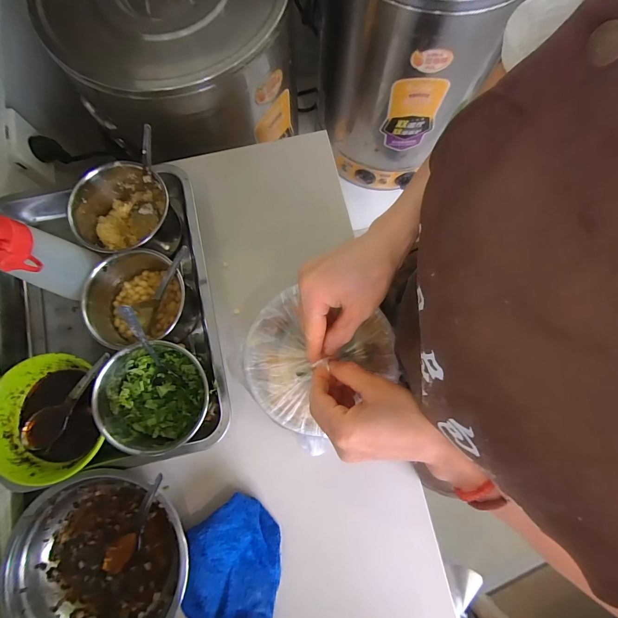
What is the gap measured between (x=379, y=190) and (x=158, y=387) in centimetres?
77.6

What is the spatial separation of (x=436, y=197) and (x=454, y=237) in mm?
37

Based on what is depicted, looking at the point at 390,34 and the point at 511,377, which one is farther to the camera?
the point at 390,34

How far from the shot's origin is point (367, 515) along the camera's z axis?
0.463 meters

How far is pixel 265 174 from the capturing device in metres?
0.537

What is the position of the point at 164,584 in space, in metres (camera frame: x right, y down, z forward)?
(-0.172, 0.327, 0.424)

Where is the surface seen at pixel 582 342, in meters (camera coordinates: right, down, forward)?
(0.115, 0.014, 0.151)

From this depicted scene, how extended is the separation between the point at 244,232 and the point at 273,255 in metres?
0.055

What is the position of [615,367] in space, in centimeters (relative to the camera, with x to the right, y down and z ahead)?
(12.3, 2.3, 14.3)

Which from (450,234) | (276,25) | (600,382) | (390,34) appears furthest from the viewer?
(390,34)

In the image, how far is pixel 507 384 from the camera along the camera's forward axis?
175 mm

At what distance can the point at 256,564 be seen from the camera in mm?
424

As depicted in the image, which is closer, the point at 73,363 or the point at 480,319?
the point at 480,319

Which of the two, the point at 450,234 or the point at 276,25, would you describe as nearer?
the point at 450,234

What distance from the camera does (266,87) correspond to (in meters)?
0.566

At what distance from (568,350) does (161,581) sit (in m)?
0.501

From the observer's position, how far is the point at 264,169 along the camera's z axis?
0.538 metres

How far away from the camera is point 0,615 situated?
377mm

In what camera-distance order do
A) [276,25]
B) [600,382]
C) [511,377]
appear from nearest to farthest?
1. [600,382]
2. [511,377]
3. [276,25]

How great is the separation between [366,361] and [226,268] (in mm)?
270

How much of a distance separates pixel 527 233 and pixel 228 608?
48.3 centimetres

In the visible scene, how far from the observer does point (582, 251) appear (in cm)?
15.0

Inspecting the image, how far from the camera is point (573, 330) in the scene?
0.501ft
